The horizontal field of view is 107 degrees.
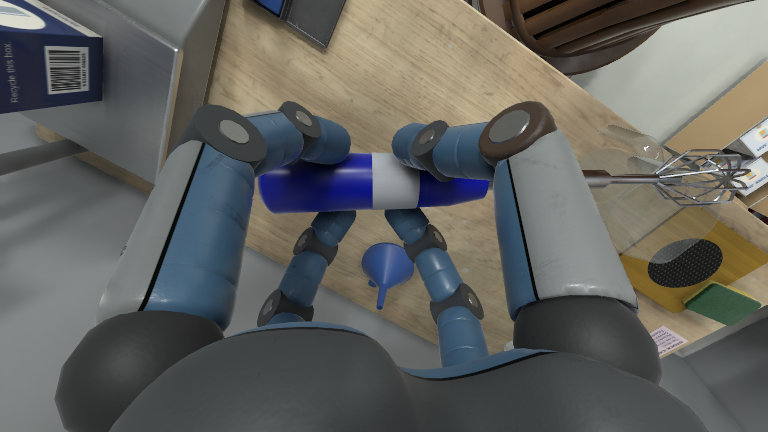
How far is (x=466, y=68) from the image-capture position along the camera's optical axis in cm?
42.9

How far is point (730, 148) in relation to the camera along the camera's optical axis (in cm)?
115.5

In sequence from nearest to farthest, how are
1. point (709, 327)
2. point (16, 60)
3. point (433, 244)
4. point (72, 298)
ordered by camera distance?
1. point (433, 244)
2. point (16, 60)
3. point (72, 298)
4. point (709, 327)

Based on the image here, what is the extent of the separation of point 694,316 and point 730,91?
3.398ft

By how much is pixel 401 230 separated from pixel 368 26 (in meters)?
0.38

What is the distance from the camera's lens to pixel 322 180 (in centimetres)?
14.8

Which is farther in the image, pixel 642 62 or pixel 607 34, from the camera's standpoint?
pixel 642 62

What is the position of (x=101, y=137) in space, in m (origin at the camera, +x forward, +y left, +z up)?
(0.448, 0.441, 0.123)

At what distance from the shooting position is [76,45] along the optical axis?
0.35m

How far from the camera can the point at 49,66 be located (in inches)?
13.29

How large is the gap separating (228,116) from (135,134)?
1.612 ft

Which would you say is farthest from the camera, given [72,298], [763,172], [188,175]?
[763,172]

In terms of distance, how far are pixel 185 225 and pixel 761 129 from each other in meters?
1.72

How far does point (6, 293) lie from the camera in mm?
394

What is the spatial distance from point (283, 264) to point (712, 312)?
0.86m

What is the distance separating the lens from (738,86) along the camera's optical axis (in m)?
1.04

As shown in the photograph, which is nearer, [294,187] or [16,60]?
[294,187]

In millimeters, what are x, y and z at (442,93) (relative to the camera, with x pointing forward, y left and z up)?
(449, -92, 192)

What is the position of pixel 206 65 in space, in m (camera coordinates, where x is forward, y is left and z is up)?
(0.450, 0.278, 0.236)

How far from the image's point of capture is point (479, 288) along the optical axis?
2.045ft

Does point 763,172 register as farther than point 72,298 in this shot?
Yes

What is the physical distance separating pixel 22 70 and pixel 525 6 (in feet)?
3.39

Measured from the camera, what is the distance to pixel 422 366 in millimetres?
665
